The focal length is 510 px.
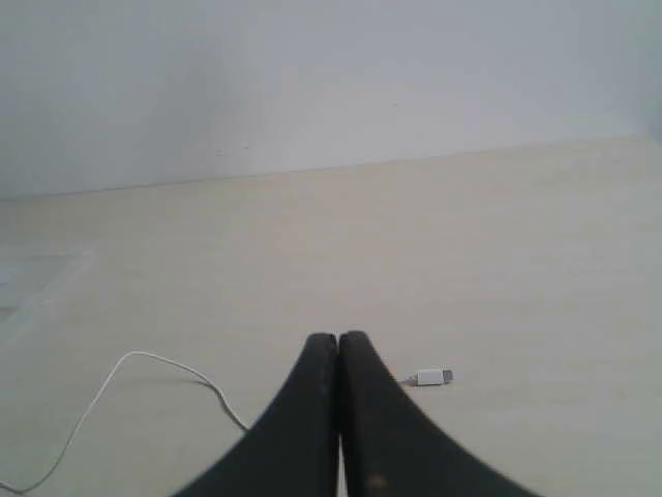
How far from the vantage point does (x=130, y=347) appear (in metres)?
0.421

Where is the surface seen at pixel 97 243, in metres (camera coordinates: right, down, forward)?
(-0.261, 0.018, 0.580)

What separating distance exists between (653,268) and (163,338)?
1.389 feet

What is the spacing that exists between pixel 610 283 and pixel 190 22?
0.539 metres

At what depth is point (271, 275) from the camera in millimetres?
494

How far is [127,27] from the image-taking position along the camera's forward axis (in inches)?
24.88

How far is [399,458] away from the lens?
0.069m

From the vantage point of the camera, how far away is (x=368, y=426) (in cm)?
7.8

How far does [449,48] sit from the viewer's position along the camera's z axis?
63.2 cm

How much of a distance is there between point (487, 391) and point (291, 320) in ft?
0.547

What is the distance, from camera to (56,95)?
67.7cm

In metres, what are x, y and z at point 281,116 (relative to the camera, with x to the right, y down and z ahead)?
(-0.064, -0.149, 0.684)

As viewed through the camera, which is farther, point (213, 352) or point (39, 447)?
point (213, 352)

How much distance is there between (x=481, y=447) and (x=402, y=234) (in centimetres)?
25.9

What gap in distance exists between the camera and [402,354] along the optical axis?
385 mm

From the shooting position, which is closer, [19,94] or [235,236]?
[235,236]

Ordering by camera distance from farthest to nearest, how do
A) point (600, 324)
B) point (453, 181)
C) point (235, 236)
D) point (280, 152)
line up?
point (280, 152) > point (453, 181) > point (235, 236) > point (600, 324)

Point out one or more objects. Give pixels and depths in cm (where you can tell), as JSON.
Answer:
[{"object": "cable", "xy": [129, 353]}, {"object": "plug", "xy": [433, 376], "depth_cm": 36.1}]
